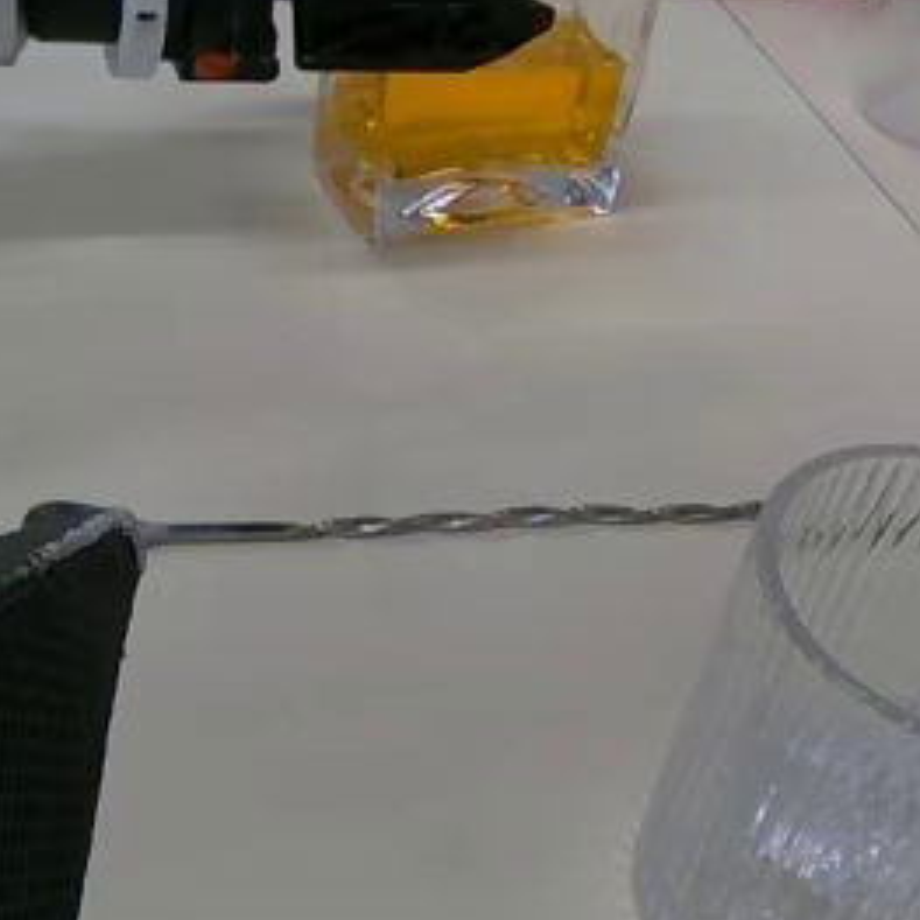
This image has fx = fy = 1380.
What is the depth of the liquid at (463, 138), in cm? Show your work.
True span ≈ 9.4 cm
Endpoints: (320, 167), (618, 107)
Apparent span = √((618 − 320)² + (167 − 107)²) = 304 px
Distance from the camera = focal length × true span / apparent span = 1380 × 9.4 / 304 = 42.7 cm
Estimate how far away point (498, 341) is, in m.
0.397
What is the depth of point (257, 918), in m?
0.253
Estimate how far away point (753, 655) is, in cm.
21.6
